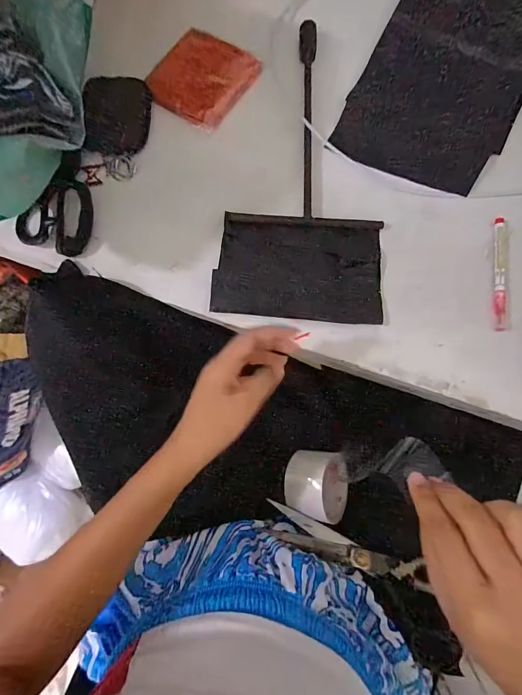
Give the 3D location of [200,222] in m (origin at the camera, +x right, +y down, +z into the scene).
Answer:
(-0.074, -0.152, 0.437)

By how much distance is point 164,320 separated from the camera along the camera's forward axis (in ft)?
1.498

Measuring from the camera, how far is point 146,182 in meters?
0.451

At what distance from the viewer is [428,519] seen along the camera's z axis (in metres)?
0.229

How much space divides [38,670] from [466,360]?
1.502ft

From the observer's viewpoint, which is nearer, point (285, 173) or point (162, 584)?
point (162, 584)

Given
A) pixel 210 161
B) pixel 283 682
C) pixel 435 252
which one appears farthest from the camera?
pixel 210 161

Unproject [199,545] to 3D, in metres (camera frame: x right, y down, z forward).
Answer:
(-0.062, 0.199, 0.363)

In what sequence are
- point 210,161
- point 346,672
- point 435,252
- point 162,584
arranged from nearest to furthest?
point 346,672, point 162,584, point 435,252, point 210,161

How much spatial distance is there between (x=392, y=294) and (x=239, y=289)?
0.579 ft

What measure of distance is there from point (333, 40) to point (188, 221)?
1.074 feet

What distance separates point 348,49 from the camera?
1.597 feet

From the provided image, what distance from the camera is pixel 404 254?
0.419 meters

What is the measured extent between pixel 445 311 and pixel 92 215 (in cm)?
43.0

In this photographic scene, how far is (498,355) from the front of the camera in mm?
402

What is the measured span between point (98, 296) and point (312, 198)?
0.932 ft

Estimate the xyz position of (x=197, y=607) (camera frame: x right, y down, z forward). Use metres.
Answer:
(-0.056, 0.228, 0.315)

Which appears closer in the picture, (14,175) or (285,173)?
(14,175)

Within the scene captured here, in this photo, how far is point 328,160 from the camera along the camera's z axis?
46.3cm

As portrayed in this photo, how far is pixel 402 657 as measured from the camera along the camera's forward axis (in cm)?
36.2

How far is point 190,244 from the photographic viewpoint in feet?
1.424

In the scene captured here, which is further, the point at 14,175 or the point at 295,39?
the point at 295,39

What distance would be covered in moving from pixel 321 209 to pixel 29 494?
1165mm
